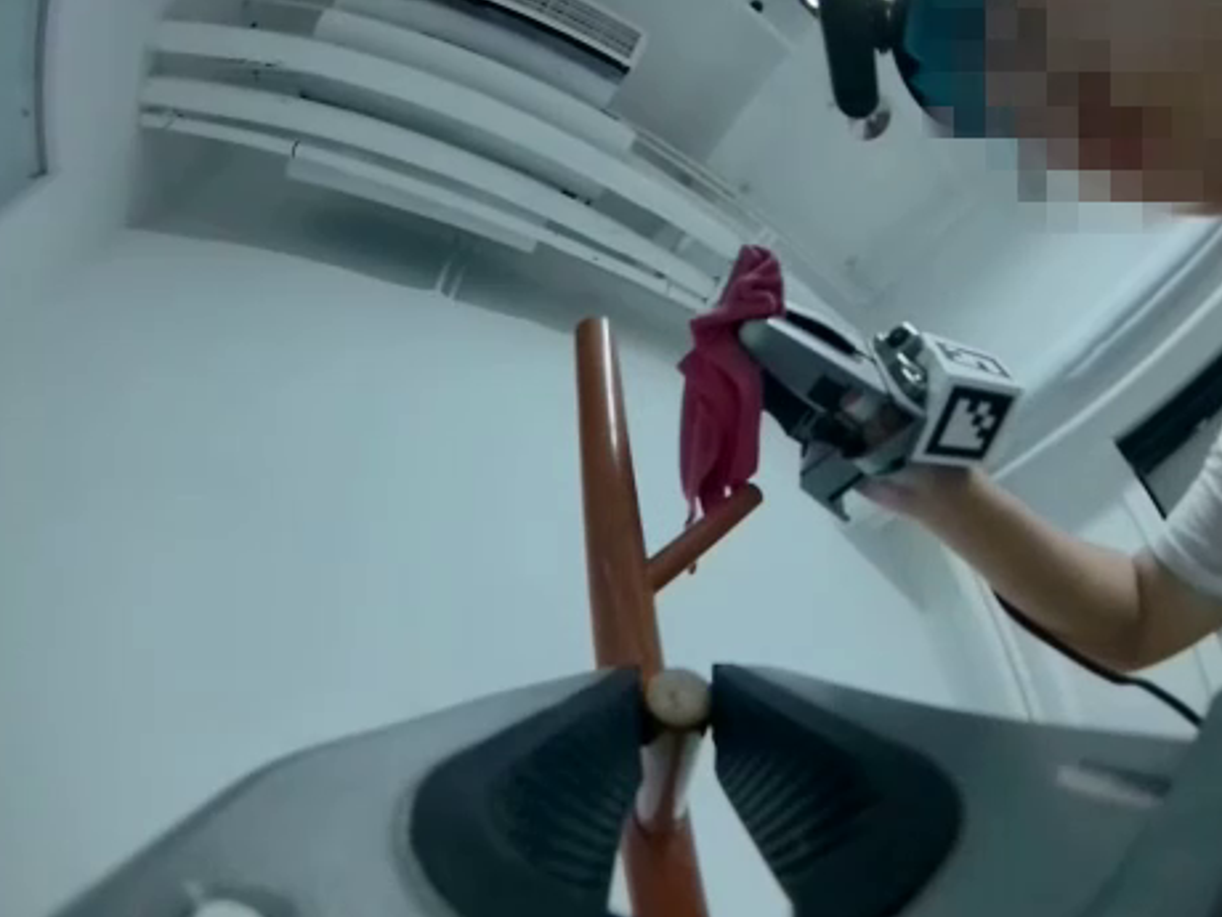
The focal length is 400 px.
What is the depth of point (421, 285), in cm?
110.3
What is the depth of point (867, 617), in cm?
147.6
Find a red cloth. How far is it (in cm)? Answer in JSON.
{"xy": [723, 376], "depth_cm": 24.2}
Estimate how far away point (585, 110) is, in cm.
92.2
